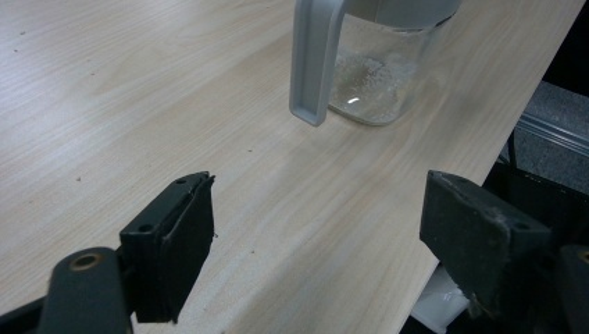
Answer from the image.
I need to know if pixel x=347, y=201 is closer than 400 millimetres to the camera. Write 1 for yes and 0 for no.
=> 1
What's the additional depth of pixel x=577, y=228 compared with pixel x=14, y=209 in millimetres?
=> 158 millimetres
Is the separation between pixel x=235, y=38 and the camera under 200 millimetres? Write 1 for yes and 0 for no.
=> 0
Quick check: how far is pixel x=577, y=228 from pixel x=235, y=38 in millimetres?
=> 399 millimetres
